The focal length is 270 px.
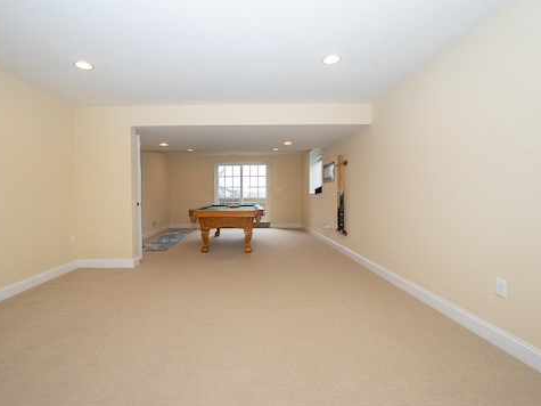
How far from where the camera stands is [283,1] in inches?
70.2

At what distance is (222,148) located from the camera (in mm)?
6072

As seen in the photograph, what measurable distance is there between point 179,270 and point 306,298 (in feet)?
6.19

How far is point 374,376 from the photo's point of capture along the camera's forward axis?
1.62 m

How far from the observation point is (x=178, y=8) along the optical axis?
1.76 meters

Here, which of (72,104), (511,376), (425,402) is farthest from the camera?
(72,104)

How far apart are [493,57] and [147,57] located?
2684mm

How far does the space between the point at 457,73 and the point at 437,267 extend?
165 centimetres

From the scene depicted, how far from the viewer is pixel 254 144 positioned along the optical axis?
5621 millimetres

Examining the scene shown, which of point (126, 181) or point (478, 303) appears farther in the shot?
point (126, 181)

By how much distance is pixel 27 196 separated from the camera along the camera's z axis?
2780 mm

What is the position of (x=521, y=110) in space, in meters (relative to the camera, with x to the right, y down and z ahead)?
(1.54, -0.58, 1.89)

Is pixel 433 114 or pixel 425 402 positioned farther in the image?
pixel 433 114

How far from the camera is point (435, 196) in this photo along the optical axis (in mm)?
2657

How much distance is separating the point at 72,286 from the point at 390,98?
4364 mm

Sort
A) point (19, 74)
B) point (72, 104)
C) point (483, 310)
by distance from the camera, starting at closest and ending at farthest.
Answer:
point (483, 310), point (19, 74), point (72, 104)

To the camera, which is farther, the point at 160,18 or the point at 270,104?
the point at 270,104

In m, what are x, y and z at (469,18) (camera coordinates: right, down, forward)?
(1.38, -1.30, 2.11)

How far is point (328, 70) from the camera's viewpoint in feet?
9.24

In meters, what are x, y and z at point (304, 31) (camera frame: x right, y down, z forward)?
(0.24, -1.30, 2.12)

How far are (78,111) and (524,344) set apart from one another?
16.9ft

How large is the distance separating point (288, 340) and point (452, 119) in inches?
87.2

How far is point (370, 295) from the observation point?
2944 mm
